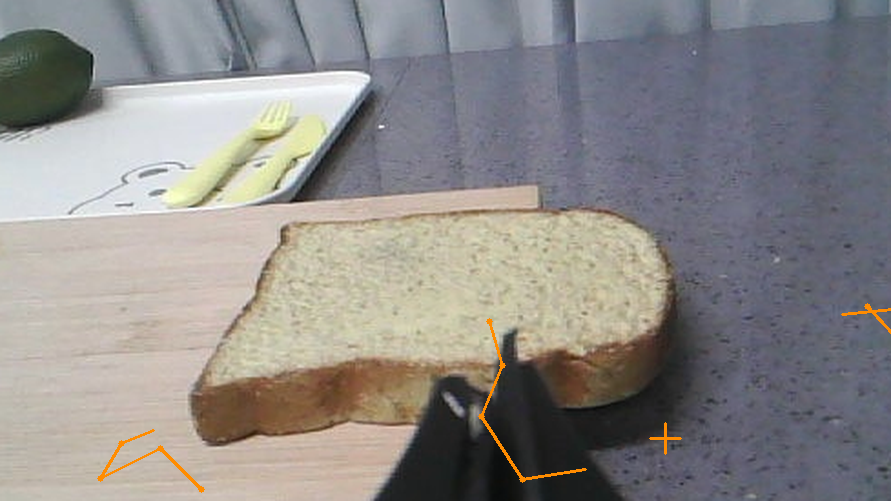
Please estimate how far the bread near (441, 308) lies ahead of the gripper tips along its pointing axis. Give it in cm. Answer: around 15.2 centimeters
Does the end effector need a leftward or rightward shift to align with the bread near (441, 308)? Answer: left
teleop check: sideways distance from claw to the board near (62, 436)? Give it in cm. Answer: left 12.6 centimeters
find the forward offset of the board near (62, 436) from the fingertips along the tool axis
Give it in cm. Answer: around 12.8 centimeters
